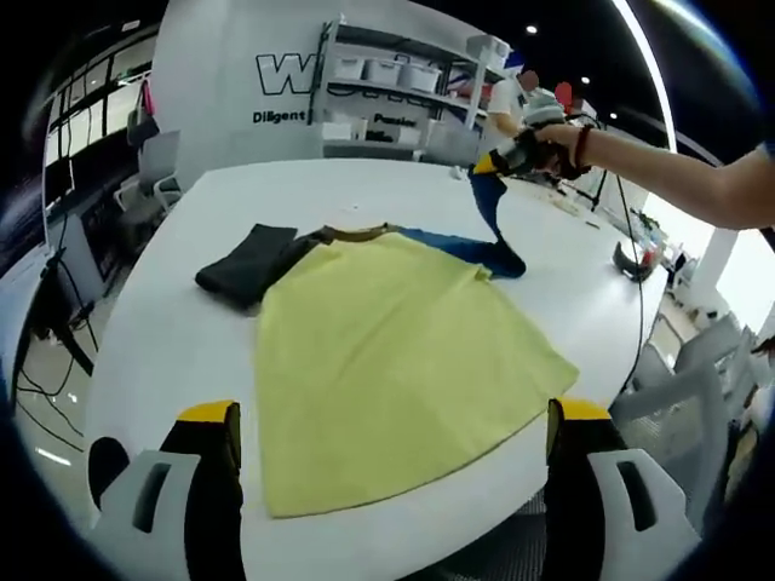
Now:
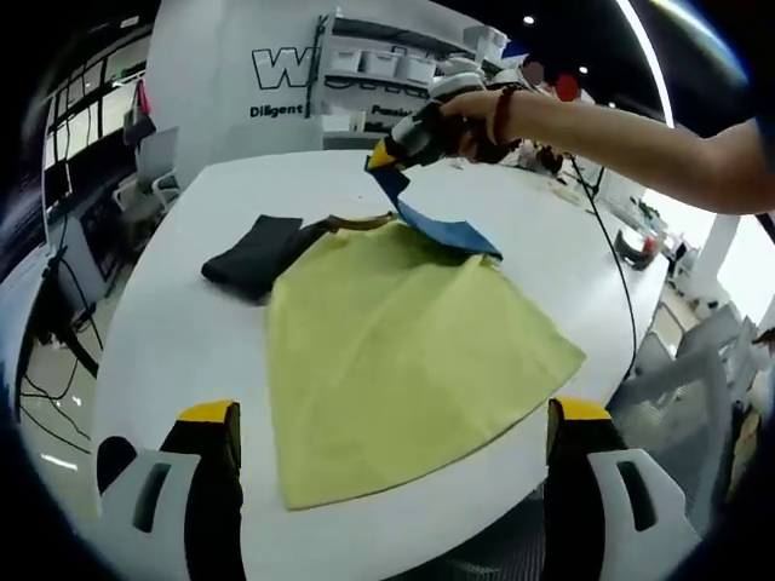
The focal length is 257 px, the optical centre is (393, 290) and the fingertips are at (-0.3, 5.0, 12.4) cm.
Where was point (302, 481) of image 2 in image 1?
[286, 491]
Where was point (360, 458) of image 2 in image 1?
[343, 470]
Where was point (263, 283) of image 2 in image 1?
[254, 294]
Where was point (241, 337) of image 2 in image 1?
[230, 347]
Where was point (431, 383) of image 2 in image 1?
[419, 398]
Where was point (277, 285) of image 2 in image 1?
[268, 295]
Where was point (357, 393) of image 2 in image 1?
[343, 407]
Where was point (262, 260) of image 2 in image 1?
[254, 270]
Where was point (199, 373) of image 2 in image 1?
[188, 379]
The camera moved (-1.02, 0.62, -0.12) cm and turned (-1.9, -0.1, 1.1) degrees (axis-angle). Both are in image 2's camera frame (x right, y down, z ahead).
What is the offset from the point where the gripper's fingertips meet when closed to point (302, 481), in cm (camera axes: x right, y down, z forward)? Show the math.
Same point in image 1: (286, 491)
Lens distortion: too large to triangulate
Depth: about 14.2 cm
Right of the camera: about -6.7 cm
Down from the camera: about 14.1 cm
From the fingertips = (right, down, depth) - fingertips = (-6.7, 14.1, 14.2) - (-0.3, 5.0, 12.4) = (-6.4, 9.1, 1.8) cm
Between the fingers? no
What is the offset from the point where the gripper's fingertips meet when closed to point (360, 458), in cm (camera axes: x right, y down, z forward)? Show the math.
Same point in image 1: (343, 470)
Lens distortion: too large to triangulate
Depth: about 16.7 cm
Right of the camera: about -2.6 cm
Down from the camera: about 13.0 cm
From the fingertips = (right, down, depth) - fingertips = (-2.6, 13.0, 16.7) - (-0.3, 5.0, 12.4) = (-2.3, 8.0, 4.3) cm
Between the fingers? no
